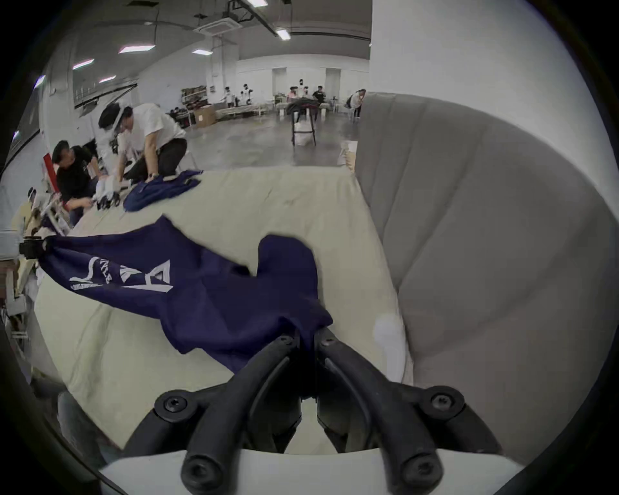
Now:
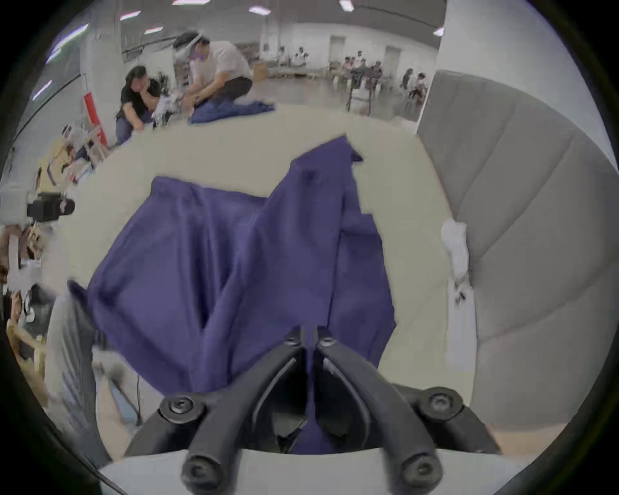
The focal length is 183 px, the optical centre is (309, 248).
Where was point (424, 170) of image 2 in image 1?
[358, 232]
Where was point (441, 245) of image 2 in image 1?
[373, 343]
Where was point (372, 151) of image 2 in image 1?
[295, 226]
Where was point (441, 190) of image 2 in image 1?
[380, 255]
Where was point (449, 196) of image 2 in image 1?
[389, 264]
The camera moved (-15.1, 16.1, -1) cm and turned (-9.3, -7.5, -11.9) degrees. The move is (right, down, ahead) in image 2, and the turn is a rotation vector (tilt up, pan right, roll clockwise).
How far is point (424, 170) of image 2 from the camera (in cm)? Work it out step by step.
Same point in image 1: (358, 232)
Lens distortion: too large to triangulate
Estimated depth ≈ 48.5 cm
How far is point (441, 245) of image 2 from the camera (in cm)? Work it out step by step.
Same point in image 1: (373, 343)
Lens distortion: too large to triangulate
Estimated depth ≈ 32.3 cm
